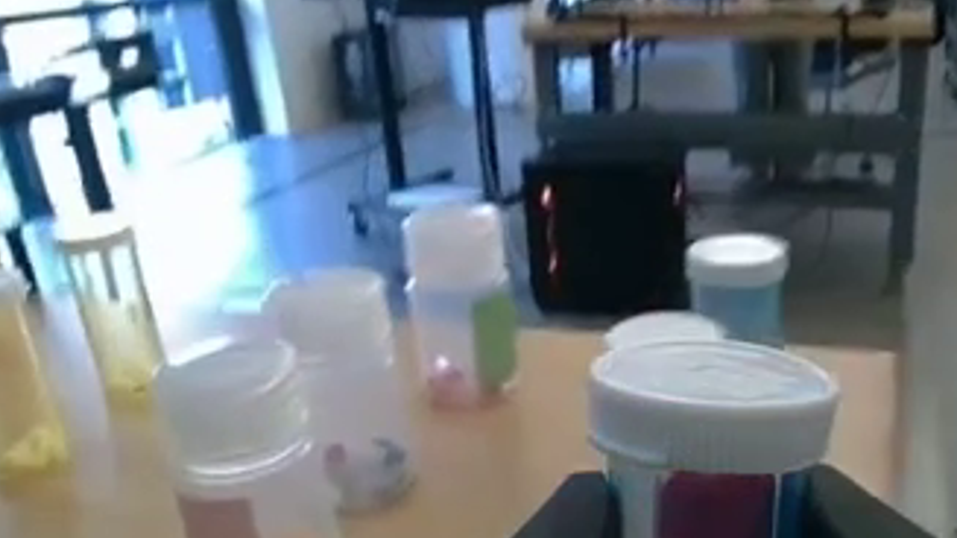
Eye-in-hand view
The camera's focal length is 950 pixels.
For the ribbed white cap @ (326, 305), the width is 1.2 inches.
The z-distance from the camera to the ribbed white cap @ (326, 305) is 9.7 inches.
